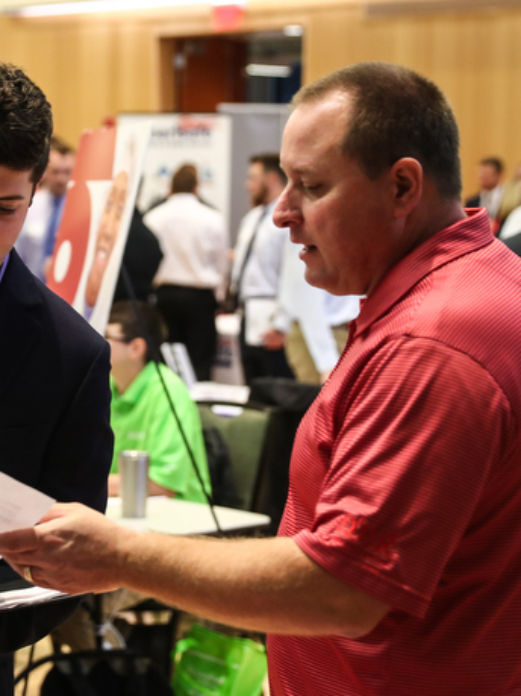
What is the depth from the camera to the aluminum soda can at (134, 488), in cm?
342.2
